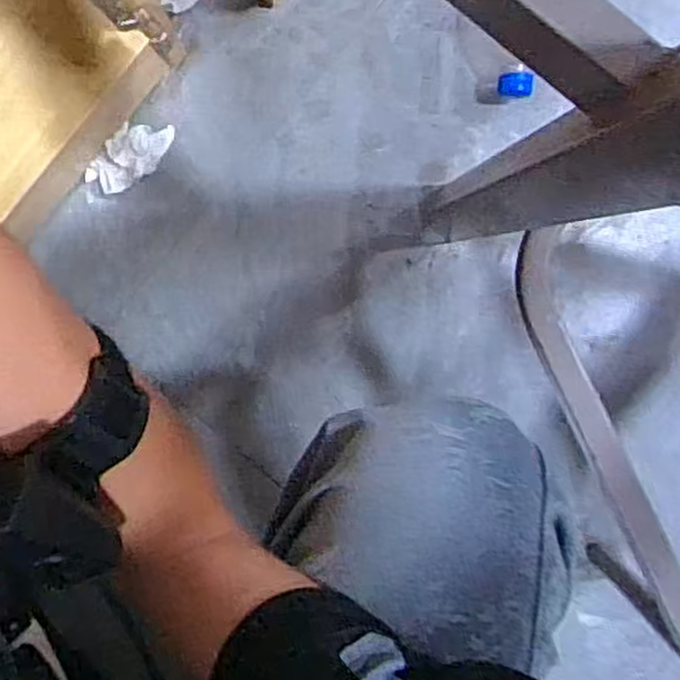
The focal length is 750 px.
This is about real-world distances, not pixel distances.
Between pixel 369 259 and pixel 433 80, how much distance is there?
173mm

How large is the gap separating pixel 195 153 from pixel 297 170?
0.09m

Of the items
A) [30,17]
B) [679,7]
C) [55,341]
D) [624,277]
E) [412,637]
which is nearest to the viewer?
[55,341]

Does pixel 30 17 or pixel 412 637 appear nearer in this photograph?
pixel 412 637

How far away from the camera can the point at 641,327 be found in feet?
2.29

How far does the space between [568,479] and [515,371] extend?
10.5cm

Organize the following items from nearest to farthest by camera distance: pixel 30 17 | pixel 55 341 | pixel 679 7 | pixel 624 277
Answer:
pixel 55 341 → pixel 30 17 → pixel 679 7 → pixel 624 277

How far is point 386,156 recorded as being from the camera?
2.241ft

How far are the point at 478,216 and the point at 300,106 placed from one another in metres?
0.19

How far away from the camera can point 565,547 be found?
1.259 feet

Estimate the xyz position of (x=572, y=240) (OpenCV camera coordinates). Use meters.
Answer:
(0.210, -0.091, 0.684)

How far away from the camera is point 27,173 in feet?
1.88

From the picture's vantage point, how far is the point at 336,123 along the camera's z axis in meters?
0.68

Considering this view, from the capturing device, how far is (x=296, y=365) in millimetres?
695

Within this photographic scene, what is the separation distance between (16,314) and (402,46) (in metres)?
0.49

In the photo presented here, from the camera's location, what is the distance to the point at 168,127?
66.6 cm

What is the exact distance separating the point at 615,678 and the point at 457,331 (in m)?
0.35

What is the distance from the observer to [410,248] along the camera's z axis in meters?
0.69

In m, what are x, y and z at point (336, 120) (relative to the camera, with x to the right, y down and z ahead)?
(-0.003, -0.202, 0.676)

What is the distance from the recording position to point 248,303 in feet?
2.26

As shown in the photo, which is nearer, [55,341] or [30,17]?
[55,341]

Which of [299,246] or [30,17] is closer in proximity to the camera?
[30,17]

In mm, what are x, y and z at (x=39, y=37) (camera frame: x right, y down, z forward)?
(-235, -236, 563)
